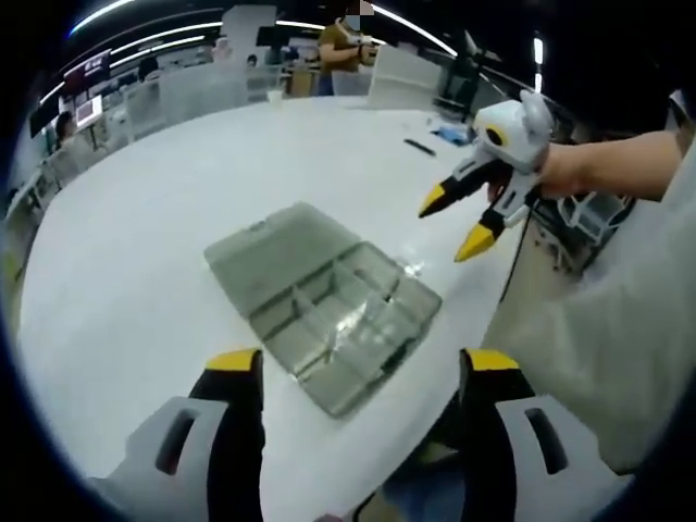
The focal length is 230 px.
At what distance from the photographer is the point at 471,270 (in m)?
0.344

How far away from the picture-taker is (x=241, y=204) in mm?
348

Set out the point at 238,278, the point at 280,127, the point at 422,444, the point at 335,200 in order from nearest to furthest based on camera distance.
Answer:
the point at 422,444 < the point at 238,278 < the point at 335,200 < the point at 280,127

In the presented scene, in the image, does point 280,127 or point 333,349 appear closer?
point 333,349

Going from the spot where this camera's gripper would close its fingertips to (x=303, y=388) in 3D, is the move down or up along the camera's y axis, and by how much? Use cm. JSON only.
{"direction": "down", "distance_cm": 7.9}

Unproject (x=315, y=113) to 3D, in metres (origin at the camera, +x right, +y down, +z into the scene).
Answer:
(-0.170, -0.562, 0.797)

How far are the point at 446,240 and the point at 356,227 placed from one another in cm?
15.9

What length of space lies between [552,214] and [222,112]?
3416 mm

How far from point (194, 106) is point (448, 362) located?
1261mm

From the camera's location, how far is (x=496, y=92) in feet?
12.111

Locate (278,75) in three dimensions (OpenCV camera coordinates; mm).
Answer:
(-944, -2118, 2027)

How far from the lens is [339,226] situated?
0.988ft

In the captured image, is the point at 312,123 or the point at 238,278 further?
the point at 312,123

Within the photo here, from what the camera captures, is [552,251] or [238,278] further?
[552,251]

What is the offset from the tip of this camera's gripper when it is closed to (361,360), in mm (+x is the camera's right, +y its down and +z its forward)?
(6, 60, 97)

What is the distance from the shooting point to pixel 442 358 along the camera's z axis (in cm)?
23.7

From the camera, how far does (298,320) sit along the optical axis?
23.9 centimetres

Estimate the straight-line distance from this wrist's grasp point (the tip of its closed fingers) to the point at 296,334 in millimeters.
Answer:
126

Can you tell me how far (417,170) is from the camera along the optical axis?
557 mm

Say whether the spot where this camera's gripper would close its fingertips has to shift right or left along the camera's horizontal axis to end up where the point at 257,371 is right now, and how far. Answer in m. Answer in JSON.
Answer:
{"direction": "left", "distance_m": 0.041}

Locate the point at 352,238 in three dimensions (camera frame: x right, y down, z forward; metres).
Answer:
(-0.007, -0.018, 0.289)

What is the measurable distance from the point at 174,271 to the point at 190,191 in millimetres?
197

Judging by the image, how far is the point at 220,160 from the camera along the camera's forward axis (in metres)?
0.443

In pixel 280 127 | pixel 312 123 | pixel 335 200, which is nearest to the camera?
pixel 335 200

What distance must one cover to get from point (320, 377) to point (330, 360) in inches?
0.85

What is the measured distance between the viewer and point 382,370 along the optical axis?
0.177 meters

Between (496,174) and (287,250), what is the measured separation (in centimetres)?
28.5
